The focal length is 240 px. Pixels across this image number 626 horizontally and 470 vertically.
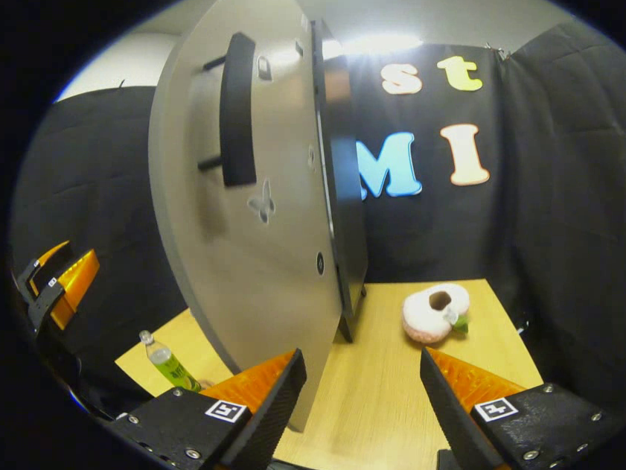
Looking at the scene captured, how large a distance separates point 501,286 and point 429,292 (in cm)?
50.1

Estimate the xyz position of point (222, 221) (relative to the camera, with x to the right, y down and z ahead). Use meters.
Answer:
(-0.065, -0.011, 0.161)

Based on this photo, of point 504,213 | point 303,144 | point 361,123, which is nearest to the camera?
point 303,144

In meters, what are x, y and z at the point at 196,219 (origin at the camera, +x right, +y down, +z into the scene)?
(-0.073, -0.012, 0.136)

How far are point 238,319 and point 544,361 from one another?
951mm

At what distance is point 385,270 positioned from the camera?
2.795 ft

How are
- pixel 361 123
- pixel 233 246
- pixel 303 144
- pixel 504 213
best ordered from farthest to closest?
1. pixel 361 123
2. pixel 504 213
3. pixel 303 144
4. pixel 233 246

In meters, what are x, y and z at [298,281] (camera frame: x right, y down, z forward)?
(-0.019, 0.064, 0.282)

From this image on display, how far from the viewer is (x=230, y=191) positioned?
170 millimetres

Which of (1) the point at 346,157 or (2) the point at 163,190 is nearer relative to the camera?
(2) the point at 163,190

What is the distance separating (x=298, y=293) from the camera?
0.277 m

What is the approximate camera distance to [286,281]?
25.4 centimetres

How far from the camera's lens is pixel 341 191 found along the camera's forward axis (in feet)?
1.495

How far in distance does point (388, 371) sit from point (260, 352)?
353 millimetres

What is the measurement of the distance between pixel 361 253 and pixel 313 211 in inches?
13.81

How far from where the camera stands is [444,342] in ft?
1.411

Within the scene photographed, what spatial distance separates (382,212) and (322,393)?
27.12 inches

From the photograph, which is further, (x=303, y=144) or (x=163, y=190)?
(x=303, y=144)

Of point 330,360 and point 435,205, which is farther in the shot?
point 435,205

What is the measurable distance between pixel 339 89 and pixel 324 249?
0.449 meters

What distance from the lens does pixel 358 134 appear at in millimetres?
862

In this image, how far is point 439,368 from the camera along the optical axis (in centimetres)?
9.5

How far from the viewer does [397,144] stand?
2.611ft
